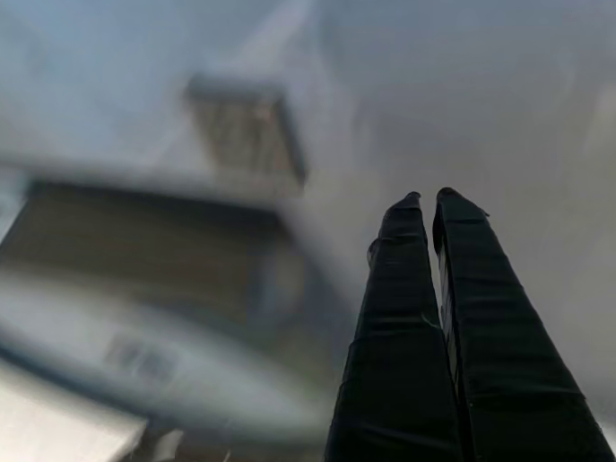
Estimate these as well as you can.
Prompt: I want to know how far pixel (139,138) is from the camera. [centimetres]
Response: 57.8 cm

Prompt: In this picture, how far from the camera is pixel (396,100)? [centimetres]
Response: 39.8 cm

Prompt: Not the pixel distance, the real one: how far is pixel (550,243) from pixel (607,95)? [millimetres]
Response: 132 mm

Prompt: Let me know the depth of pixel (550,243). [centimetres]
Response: 41.6 cm

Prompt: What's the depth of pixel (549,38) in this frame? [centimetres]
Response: 31.5 cm

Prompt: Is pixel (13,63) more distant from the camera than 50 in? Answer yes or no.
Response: no

